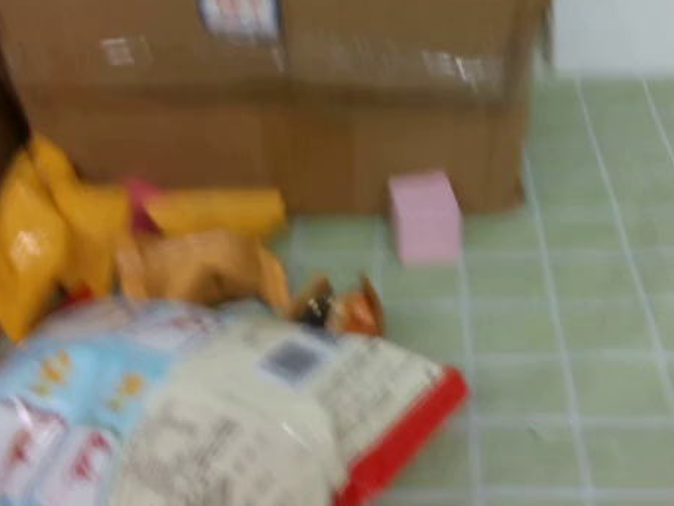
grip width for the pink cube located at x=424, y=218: 0.042 m
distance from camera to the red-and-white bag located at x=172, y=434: 0.354 m
